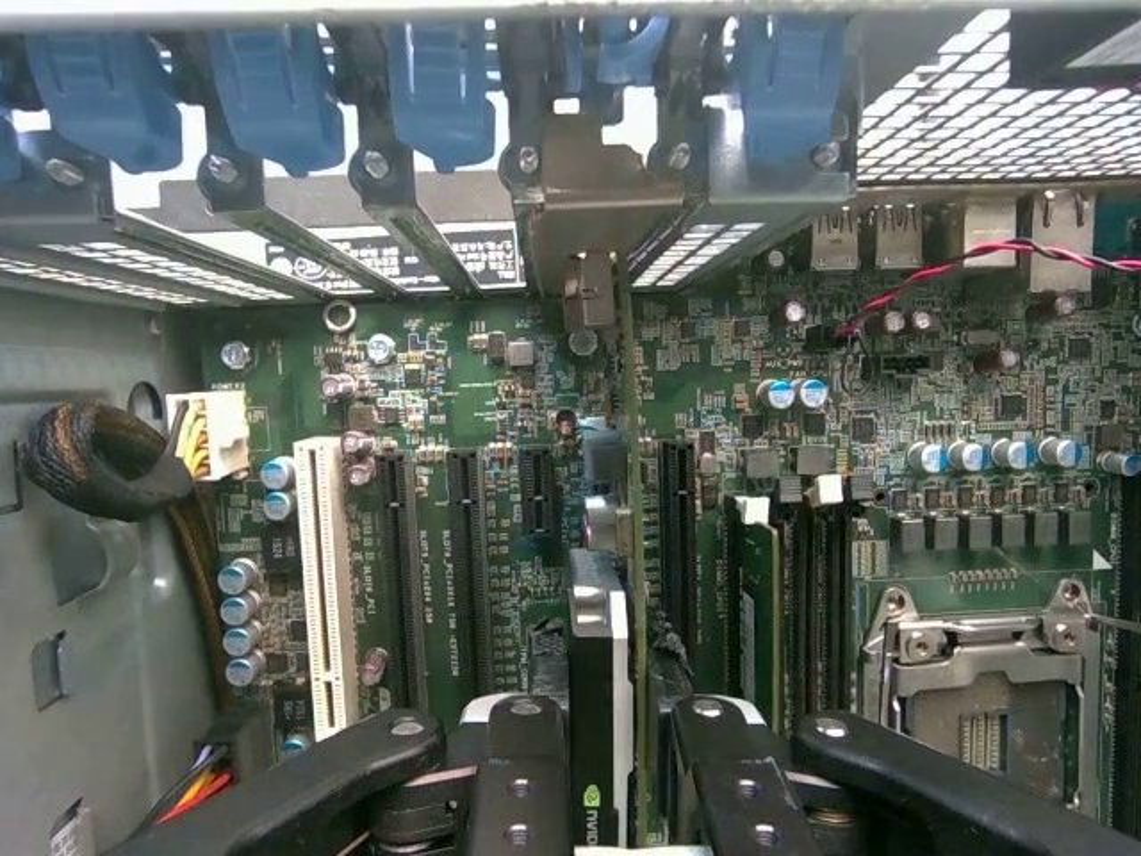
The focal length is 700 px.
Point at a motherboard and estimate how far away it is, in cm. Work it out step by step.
Pixel: (881, 516)
Endpoints: (239, 475), (1117, 544)
Size in pixels = sqrt((1117 - 239)**2 + (544 - 475)**2) = 881 px
Actual size ~ 26.8 cm
Depth = focal length * actual size / size in pixels = 700 * 26.8 / 881 = 21.3 cm
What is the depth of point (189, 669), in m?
0.20
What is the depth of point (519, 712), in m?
0.11
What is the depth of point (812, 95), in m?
0.08
